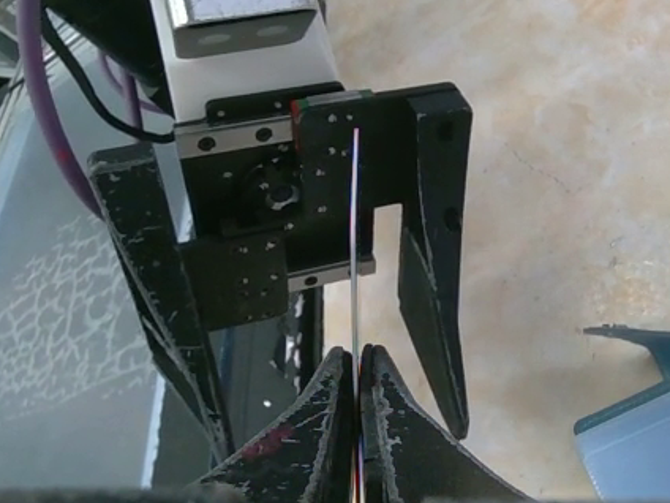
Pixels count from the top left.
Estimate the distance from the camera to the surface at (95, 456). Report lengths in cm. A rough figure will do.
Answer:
49
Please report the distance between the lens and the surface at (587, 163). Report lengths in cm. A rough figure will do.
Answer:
35
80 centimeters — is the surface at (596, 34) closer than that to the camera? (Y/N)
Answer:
Y.
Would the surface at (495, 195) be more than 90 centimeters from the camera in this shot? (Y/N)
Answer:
N.
